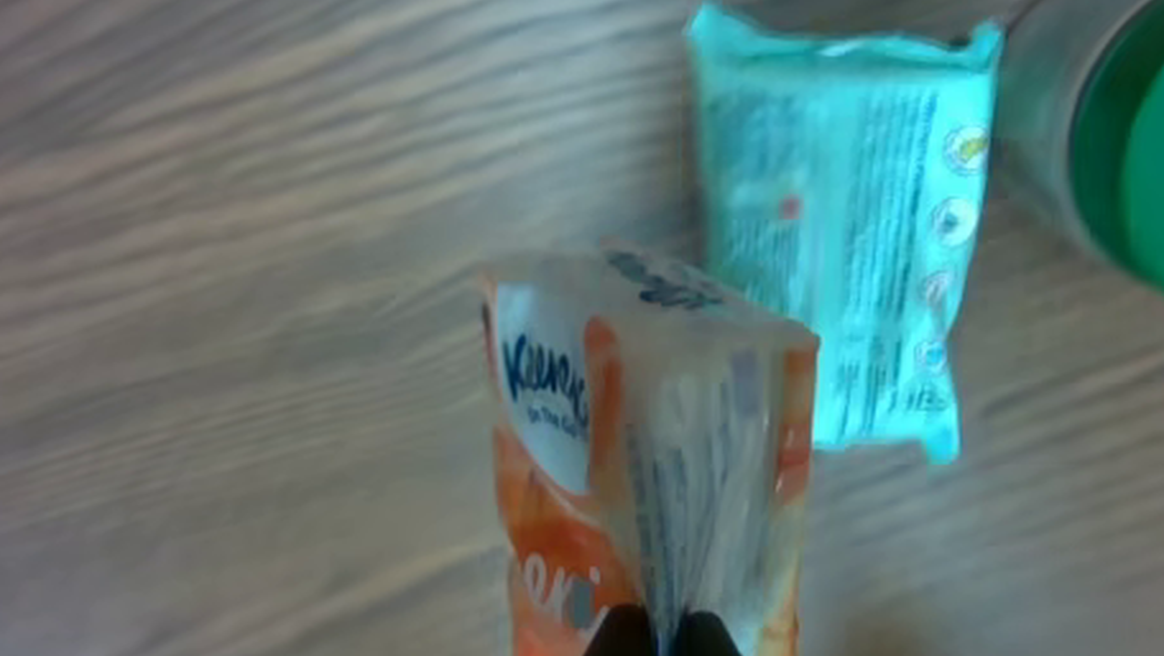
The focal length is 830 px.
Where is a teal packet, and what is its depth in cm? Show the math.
Position in the image: (843, 121)
Endpoints: (708, 226), (973, 243)
Size in the image = √((973 - 708)² + (243 - 226)²) = 266 px
Real size ≈ 7.0 cm
Distance from the camera = focal length × real size / size in the image = 830 × 7.0 / 266 = 21.8 cm
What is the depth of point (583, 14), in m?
0.221
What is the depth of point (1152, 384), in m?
0.260
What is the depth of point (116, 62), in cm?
22.7
